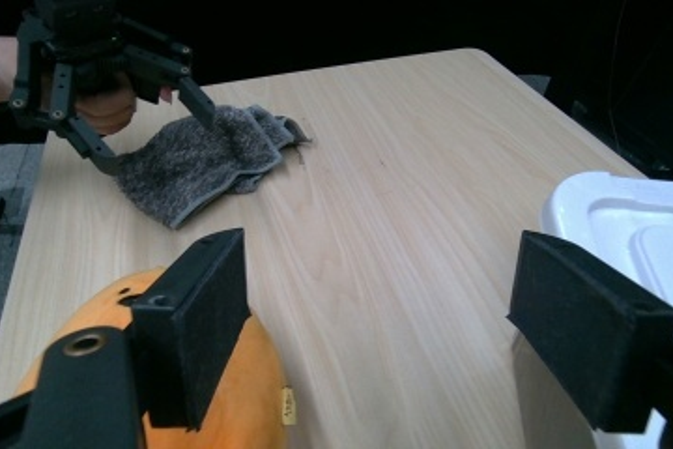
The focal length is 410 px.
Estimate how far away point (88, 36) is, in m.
0.292
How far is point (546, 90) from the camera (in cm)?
159.2
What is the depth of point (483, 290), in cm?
32.5
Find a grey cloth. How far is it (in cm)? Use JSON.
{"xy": [199, 163], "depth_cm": 38.7}
